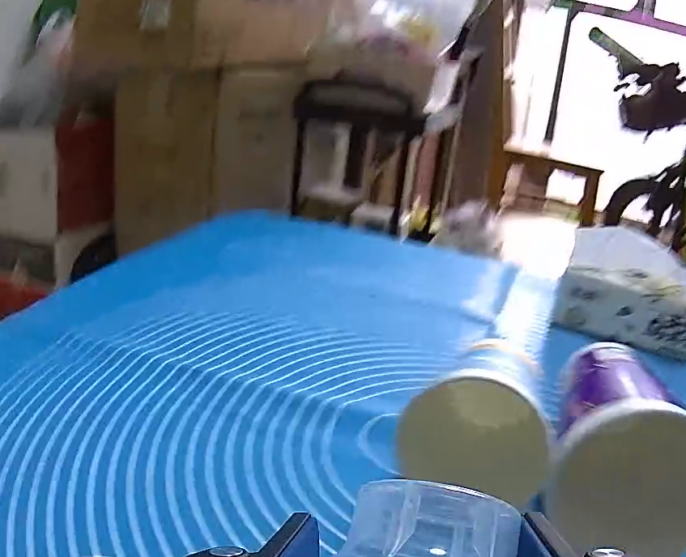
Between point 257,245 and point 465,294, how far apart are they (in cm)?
20.8

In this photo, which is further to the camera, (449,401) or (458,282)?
(458,282)

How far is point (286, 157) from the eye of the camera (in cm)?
99.2

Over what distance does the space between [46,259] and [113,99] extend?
31.1cm

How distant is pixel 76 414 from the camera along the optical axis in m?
0.305

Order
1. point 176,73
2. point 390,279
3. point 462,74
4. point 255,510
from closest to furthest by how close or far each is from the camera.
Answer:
point 255,510, point 390,279, point 176,73, point 462,74

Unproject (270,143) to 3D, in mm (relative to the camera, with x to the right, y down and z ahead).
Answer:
(-118, -218, 958)

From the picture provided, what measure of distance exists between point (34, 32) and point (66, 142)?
443mm

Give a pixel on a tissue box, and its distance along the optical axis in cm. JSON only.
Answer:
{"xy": [639, 298], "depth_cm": 43.6}

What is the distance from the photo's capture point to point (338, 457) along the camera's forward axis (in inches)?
11.31

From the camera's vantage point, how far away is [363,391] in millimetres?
350

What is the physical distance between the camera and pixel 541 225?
205.9 cm

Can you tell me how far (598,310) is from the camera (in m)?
0.453

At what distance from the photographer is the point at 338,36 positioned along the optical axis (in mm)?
888

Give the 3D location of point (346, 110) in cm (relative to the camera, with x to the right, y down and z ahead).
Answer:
(0.0, -24.5, 85.9)

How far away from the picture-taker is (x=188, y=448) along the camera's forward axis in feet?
0.939

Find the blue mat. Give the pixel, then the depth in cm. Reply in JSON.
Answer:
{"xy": [138, 404], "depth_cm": 32.0}

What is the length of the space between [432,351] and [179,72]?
2.214 ft

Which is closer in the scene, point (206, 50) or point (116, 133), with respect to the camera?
point (206, 50)
